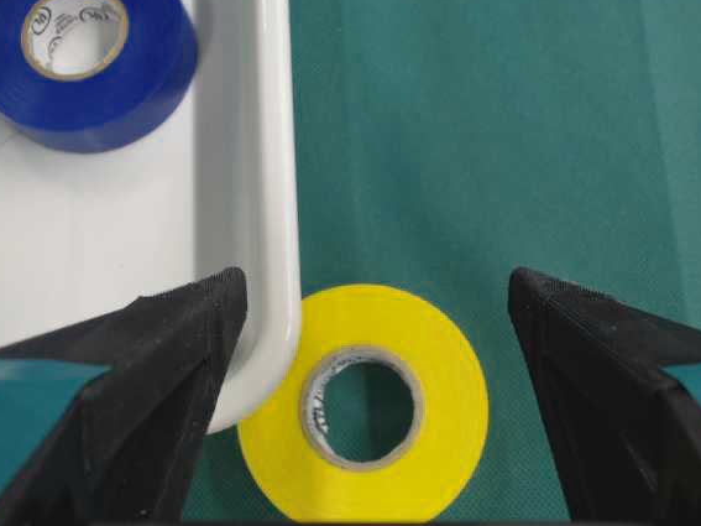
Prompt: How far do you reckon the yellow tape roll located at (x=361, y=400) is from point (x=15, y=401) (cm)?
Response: 16.4 cm

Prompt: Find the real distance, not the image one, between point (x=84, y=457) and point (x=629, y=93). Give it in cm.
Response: 22.8 cm

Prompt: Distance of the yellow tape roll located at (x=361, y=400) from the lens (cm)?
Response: 24.9 cm

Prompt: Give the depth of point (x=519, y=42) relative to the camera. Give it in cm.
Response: 27.6 cm

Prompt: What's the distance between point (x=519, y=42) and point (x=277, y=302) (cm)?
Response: 13.3 cm

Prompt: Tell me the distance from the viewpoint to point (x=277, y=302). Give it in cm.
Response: 21.7 cm

